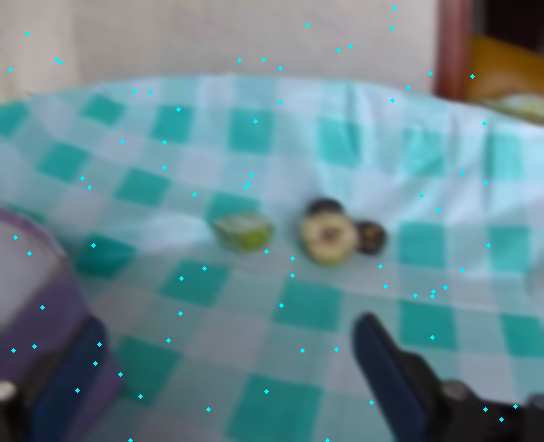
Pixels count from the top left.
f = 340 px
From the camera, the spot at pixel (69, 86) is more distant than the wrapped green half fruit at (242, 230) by 34.5 cm.
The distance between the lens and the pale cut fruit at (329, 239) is 35.5 cm.
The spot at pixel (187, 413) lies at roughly 20.9 cm from the camera.
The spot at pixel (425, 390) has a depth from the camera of 7.2 cm.
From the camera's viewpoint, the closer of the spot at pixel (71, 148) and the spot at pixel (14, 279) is the spot at pixel (14, 279).
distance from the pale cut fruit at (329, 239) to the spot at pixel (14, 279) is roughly 31.7 cm
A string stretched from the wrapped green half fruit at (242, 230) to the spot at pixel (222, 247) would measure 4.4 cm.
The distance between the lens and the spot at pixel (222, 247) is 38.0 cm.
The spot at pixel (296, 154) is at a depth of 41.3 cm.
